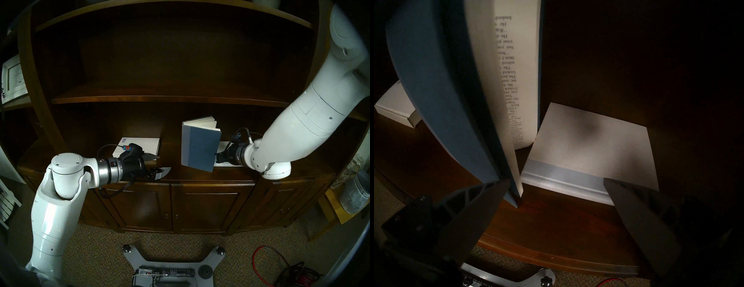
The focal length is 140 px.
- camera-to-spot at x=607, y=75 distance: 25 cm
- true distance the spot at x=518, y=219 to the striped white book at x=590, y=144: 18 cm
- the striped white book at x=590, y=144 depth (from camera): 27 cm
